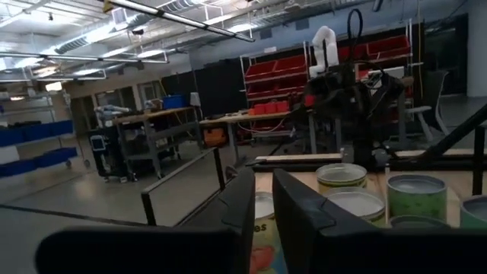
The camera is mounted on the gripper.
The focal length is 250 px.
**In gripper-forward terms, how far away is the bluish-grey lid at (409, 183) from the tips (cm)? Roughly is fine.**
approx. 18 cm

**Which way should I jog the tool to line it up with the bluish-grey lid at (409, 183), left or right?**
right

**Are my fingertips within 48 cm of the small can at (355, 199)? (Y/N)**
Y

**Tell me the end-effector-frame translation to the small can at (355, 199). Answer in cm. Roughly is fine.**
right: 11 cm / down: 10 cm / forward: 14 cm

